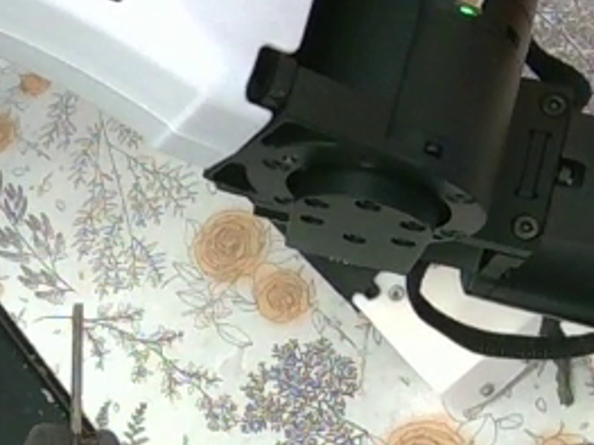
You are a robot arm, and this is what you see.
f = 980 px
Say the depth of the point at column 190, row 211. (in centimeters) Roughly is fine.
Looks like 52cm.
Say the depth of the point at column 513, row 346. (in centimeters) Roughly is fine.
Looks like 40cm.
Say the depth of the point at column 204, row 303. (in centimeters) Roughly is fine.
Looks like 50cm.
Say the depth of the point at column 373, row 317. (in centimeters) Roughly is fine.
Looks like 44cm.
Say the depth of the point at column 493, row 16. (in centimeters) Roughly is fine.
Looks like 25cm.
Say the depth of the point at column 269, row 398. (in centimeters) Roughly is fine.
Looks like 47cm.
